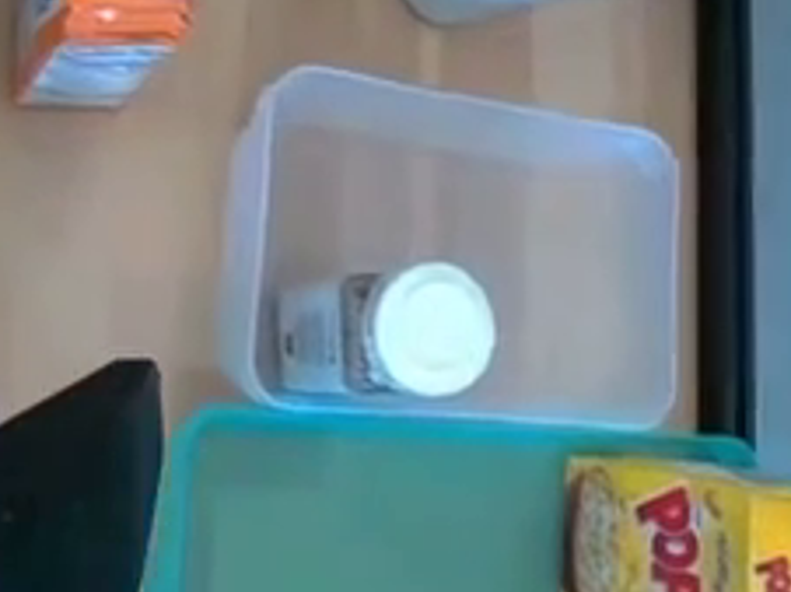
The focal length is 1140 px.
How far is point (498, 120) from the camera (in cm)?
48.3
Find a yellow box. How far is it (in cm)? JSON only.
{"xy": [694, 576], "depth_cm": 43.3}
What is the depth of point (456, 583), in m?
0.492
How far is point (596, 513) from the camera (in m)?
0.492
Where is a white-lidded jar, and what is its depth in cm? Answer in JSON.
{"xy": [383, 331], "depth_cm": 37.5}
